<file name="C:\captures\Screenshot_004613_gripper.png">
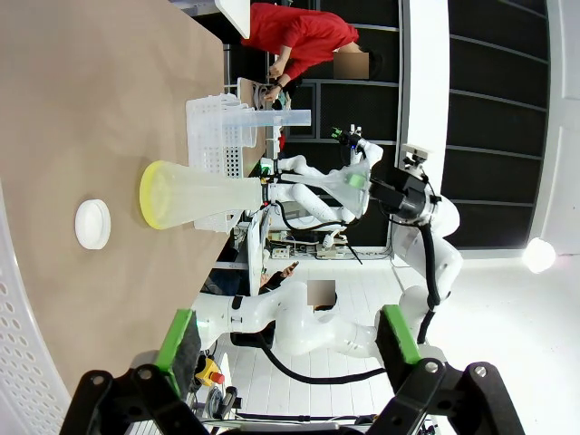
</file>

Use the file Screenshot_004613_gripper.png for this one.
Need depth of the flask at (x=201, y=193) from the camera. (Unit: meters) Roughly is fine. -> 0.4m
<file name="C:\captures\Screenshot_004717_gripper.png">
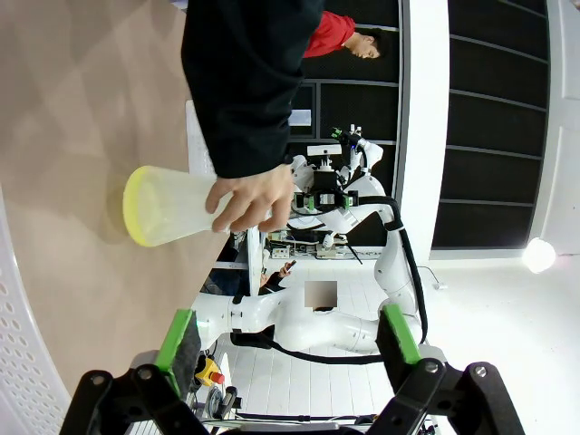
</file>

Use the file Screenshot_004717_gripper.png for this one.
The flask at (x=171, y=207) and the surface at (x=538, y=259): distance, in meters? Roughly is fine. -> 3.2m
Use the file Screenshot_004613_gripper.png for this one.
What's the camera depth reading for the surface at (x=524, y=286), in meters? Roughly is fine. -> 4.0m
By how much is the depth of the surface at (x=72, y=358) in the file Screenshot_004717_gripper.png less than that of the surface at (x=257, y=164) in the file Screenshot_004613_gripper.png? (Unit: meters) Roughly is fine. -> 2.1m
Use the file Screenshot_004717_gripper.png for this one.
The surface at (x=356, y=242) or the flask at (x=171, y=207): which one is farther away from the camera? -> the surface at (x=356, y=242)
